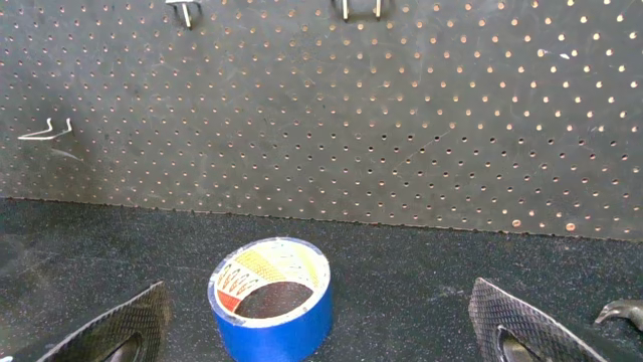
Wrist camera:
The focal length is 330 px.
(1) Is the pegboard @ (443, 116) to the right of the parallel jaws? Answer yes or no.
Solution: yes
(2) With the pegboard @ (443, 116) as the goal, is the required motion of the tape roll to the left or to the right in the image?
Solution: right
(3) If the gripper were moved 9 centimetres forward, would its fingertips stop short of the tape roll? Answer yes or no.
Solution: yes
